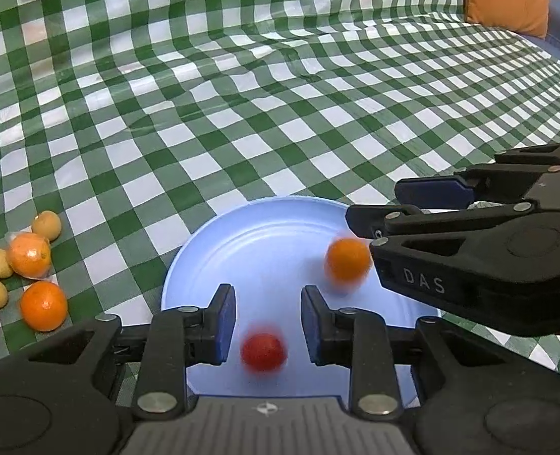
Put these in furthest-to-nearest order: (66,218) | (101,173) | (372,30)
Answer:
(372,30), (101,173), (66,218)

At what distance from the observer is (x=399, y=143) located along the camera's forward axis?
42.9 cm

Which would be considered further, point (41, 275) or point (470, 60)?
point (470, 60)

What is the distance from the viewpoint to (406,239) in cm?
13.4

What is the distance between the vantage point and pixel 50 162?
1.127 ft

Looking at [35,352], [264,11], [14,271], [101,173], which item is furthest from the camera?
[264,11]

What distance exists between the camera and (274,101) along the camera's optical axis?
1.461 feet

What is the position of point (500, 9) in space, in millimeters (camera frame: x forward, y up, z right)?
(822, 621, 653)

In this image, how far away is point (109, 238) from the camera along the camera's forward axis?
301mm

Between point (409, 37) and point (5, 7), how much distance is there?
2.321 feet

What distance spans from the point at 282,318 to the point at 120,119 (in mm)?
296

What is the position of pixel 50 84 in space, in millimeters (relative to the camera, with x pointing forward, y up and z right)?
(422, 193, -319)

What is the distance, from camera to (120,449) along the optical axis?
4.8 centimetres

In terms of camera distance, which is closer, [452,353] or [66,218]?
[452,353]

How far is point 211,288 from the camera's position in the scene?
27.8 centimetres

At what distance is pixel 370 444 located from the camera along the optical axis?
5.2 cm

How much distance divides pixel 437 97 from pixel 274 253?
1.290 feet

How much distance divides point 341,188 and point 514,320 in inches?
11.55

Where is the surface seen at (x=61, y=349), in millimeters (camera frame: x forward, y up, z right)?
(76, -30, -52)

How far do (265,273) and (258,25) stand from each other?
0.465 m

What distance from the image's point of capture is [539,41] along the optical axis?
0.929 m

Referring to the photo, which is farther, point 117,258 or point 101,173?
point 101,173

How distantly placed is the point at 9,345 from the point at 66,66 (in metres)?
0.385
